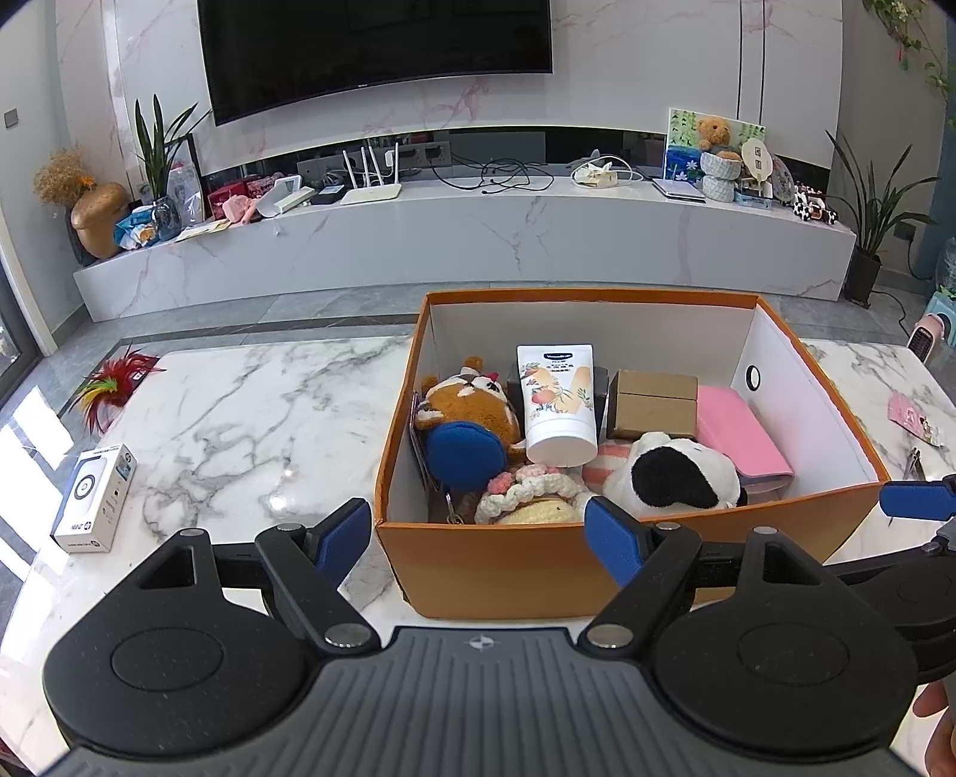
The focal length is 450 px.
Suppose the robot spins its wrist half a turn around the camera's viewing axis. Would the white tube then appear left or right of the pink wallet?
right
If motion from the red feather toy's position to the black-and-white plush seen at [675, 478]'s position continued one more equal step, would it end up to the right or left of the black-and-white plush seen at [675, 478]?
right
The arm sets a ruler down so it separates the brown plush seen at [471, 400] from the pink wallet. Which side of the ruler is the pink wallet on in the image, right or left?
right
If someone at the camera is told to take the rightmost of the two, which do they pick, the black-and-white plush seen at [675, 478] or the red feather toy?
the black-and-white plush
Measuring sideways from the cardboard box seen at [654, 403], which edge of the frame, right or left, could a ruler reach only in the longest distance?
left
